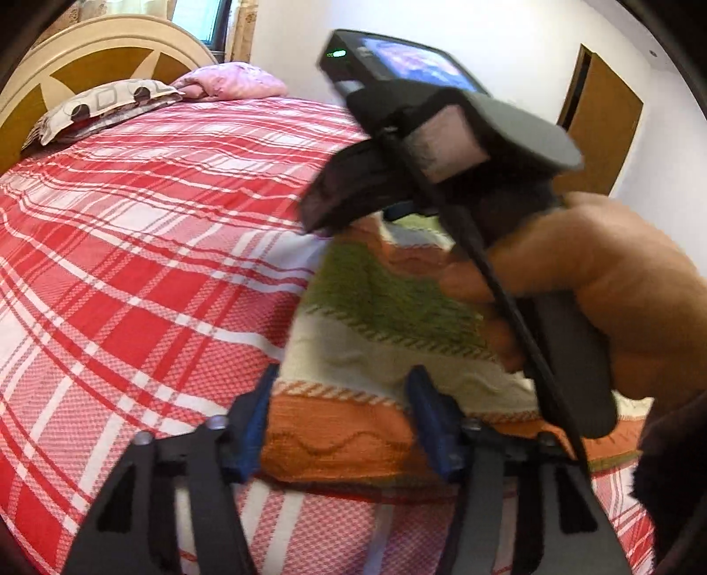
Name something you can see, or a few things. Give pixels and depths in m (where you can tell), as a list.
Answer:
- striped knit garment (376,319): 0.131 m
- pink cloth (230,82): 0.795 m
- brown door (601,120)
- red plaid bedspread (133,266): 0.142 m
- wooden headboard (89,58)

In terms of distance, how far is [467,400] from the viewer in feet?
0.360

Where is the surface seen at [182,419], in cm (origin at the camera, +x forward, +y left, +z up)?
(8.8, 6.6, -4.7)

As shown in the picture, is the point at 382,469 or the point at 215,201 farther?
the point at 215,201

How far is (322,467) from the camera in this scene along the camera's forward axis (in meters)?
0.084

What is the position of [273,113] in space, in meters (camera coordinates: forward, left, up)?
(0.608, 0.201, 0.528)

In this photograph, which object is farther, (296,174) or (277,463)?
(296,174)

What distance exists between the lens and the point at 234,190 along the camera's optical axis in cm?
24.6

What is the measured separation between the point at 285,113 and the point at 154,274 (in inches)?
28.83

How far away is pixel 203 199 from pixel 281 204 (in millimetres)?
79

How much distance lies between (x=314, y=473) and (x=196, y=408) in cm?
5.4

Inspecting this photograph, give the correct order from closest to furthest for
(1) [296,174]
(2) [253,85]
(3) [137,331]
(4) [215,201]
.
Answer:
1. (3) [137,331]
2. (4) [215,201]
3. (1) [296,174]
4. (2) [253,85]

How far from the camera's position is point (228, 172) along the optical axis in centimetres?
27.8

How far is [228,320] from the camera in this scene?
129 mm

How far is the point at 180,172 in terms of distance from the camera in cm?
25.9

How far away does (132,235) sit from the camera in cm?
16.3

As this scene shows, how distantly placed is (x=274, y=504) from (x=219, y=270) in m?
0.134

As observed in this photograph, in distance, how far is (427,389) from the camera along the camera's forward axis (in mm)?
96
